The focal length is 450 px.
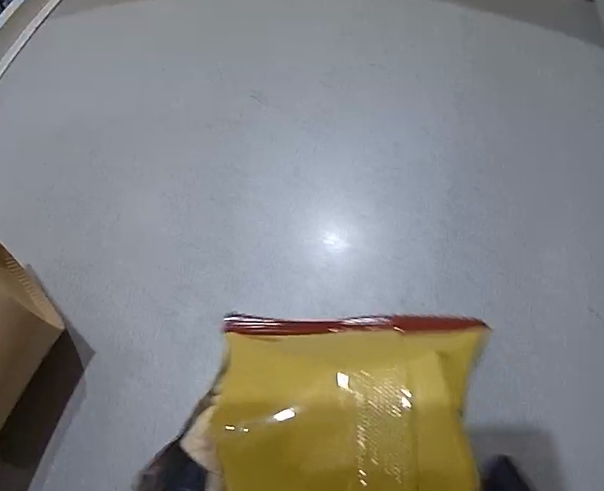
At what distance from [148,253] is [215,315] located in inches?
1.31

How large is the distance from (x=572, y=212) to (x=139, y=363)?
149 mm

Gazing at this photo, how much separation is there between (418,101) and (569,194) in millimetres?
64

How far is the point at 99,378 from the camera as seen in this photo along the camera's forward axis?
0.413 ft

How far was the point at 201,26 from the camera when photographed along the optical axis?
0.194m

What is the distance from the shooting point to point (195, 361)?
12.5 cm

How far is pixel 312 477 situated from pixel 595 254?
11.5cm

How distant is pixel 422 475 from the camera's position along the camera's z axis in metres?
0.082

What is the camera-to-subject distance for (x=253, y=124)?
0.160 m

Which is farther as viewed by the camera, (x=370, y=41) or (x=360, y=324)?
(x=370, y=41)

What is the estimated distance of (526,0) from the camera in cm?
19.0

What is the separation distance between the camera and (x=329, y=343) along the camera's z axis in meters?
0.103

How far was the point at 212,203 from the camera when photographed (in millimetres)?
147

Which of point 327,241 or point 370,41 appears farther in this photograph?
point 370,41

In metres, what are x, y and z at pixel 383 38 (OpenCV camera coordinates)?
(0.032, -0.091, 0.177)

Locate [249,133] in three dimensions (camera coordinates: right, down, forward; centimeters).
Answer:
(-1.9, -4.1, 15.9)

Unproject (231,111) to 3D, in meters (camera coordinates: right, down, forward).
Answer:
(-0.027, -0.052, 0.165)

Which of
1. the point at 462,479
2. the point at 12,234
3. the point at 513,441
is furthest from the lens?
the point at 12,234

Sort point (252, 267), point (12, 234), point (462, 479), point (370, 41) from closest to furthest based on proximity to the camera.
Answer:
point (462, 479)
point (252, 267)
point (12, 234)
point (370, 41)

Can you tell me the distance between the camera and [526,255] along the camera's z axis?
12.9 centimetres

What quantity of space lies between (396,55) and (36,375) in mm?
178

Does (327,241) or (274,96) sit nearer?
(327,241)

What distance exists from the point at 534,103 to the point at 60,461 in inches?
8.34
